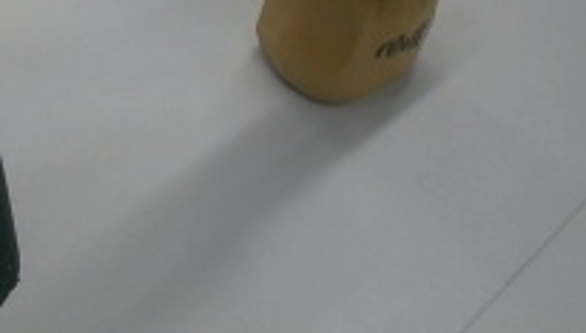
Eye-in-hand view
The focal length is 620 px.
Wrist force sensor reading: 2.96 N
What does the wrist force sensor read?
2.96 N
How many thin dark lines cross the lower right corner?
One
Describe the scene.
A tan, rounded object with dark writing sits on a pale, smooth surface, cut off by the top of the frame. It casts a long soft shadow toward the lower left. A dark shape shows at the left edge, and a thin line crosses the lower right corner.
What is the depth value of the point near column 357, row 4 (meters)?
0.258
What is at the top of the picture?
A tan object with dark lettering
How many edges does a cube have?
Twelve
